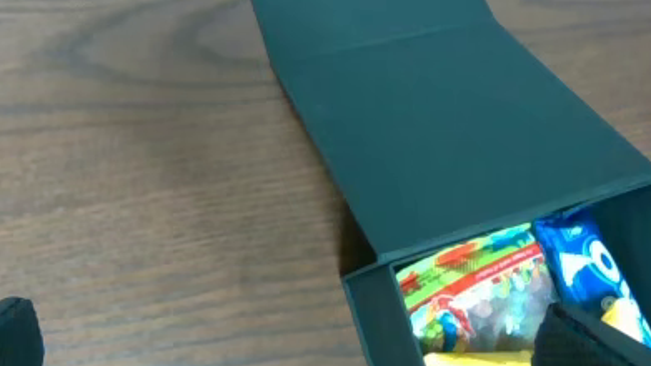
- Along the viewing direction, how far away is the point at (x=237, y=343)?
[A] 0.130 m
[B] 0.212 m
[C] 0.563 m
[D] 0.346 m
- D
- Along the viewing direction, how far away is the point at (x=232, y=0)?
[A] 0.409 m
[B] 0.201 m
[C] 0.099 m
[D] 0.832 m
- A
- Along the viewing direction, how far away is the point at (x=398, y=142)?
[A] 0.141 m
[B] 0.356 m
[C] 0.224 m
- B
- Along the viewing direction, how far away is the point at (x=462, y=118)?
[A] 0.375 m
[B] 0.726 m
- A
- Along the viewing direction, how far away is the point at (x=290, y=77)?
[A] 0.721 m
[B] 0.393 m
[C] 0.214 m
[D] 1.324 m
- B
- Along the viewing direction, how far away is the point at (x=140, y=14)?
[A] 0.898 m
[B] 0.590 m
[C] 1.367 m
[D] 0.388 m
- D
